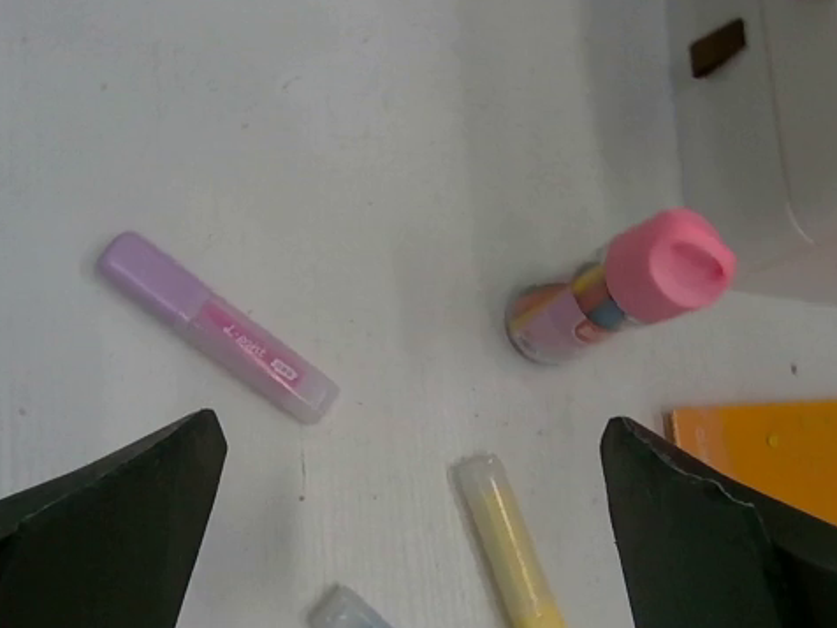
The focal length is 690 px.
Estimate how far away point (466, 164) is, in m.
0.373
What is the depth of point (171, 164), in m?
0.312
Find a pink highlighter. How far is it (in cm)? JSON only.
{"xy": [146, 275], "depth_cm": 28.9}
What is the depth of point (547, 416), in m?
0.365
